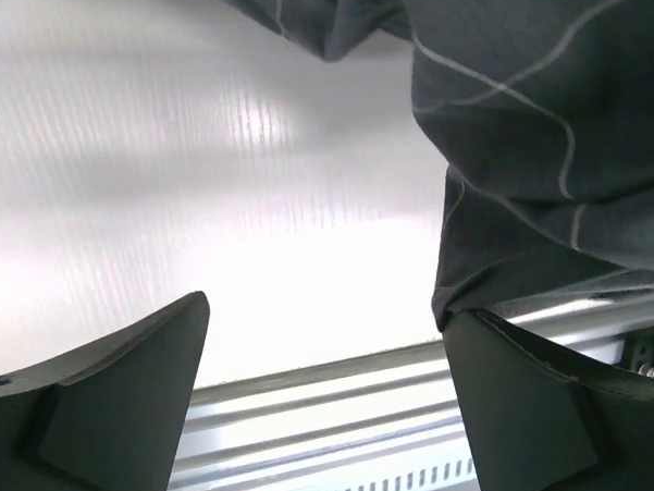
From the viewpoint of this photo, the spot at (x=53, y=7) is 7.5 inches away.
The spot at (x=420, y=283) is at a depth of 11.6 inches.
Comparing how far the spot at (x=58, y=176) and the spot at (x=83, y=454) are from the camera, the nearer is the spot at (x=83, y=454).
The distance separating the spot at (x=53, y=7) and the spot at (x=41, y=358) is roughly 7.3 inches.
From the viewpoint of this photo, the spot at (x=224, y=223) is 9.8 inches away.
Relative to the camera, the spot at (x=41, y=358) sits at a depth of 9.6 inches.
Measured in 3D, the distance from the spot at (x=83, y=454) to the spot at (x=403, y=397) is 10.8 inches.
The camera depth at the spot at (x=403, y=397) is 12.5 inches.
